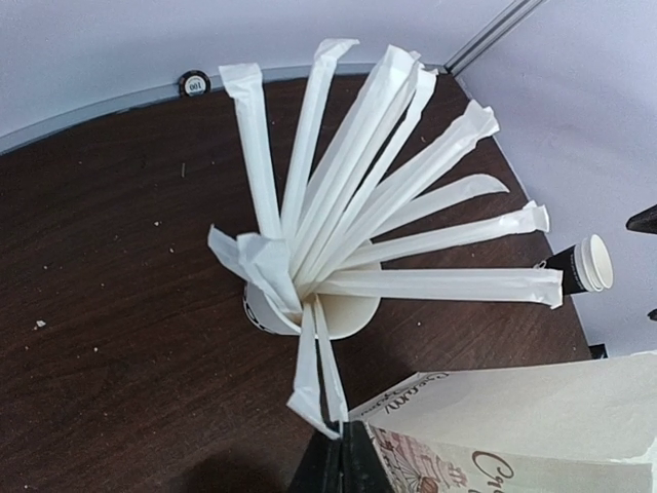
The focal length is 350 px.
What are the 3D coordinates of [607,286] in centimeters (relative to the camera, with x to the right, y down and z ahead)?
(41.8, 4.5, 42.3)

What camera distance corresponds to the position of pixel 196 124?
1.074 ft

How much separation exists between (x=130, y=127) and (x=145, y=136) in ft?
0.06

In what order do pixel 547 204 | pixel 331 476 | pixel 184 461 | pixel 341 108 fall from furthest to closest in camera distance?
pixel 547 204
pixel 341 108
pixel 184 461
pixel 331 476

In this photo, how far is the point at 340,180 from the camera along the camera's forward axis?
187mm

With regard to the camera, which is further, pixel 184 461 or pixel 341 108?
pixel 341 108

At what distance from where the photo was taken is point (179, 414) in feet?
0.80

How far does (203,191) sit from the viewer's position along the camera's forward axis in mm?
312

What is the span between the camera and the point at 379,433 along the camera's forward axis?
24.8cm

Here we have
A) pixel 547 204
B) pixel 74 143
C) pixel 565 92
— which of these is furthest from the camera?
pixel 547 204

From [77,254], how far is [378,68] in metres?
0.27

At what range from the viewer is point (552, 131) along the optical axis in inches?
21.91

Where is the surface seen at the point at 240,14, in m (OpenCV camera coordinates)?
(-0.104, -0.260, 0.299)

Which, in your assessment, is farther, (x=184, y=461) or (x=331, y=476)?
(x=184, y=461)

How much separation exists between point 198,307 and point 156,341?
0.05 m

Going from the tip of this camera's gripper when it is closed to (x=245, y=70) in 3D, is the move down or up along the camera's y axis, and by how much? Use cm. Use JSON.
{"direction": "up", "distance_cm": 12.5}

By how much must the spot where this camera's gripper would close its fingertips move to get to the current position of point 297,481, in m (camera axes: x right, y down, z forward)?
(-0.010, -0.005, -0.030)

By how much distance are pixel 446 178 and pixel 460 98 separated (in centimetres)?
23.4

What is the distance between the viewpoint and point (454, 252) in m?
0.45

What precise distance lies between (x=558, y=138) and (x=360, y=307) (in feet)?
1.92

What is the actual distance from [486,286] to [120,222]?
292 mm

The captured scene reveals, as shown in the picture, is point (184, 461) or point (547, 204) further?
point (547, 204)

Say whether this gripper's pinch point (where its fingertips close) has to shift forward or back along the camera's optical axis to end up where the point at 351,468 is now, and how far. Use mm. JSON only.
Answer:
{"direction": "back", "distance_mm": 26}

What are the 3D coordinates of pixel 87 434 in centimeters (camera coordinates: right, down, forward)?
(-20.1, 14.3, 20.2)

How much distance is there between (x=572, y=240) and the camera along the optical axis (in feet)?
1.99

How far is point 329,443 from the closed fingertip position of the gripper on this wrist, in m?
0.02

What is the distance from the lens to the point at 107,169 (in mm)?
270
